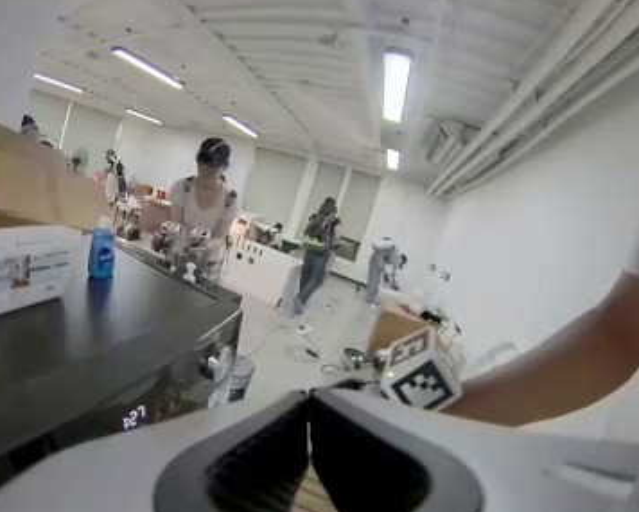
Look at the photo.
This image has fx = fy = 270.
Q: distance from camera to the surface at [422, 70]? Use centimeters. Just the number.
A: 194.5
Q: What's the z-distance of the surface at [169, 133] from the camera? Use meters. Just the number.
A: 4.282
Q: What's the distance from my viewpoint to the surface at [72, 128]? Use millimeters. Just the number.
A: 4022
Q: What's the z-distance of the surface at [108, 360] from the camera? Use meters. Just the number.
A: 0.248
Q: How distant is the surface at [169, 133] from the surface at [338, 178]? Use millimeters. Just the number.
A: 3198
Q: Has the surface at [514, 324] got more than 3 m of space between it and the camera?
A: no
